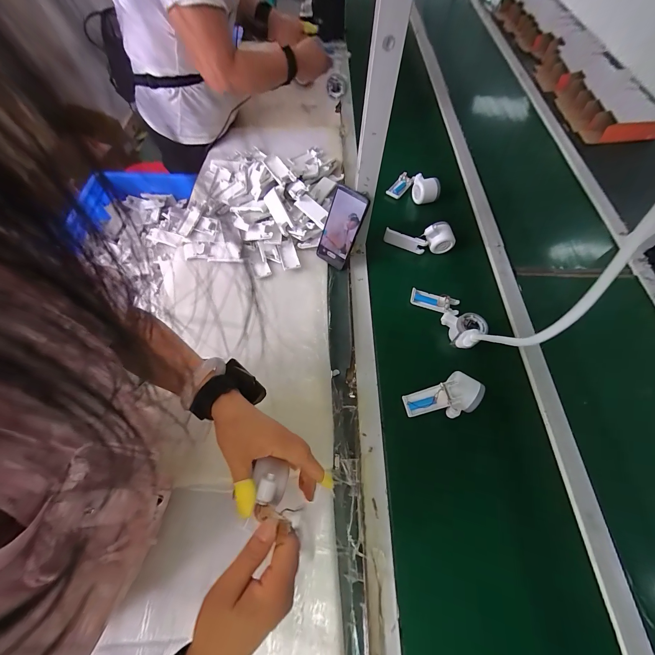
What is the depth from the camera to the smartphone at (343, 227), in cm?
61.1
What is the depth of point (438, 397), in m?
0.491
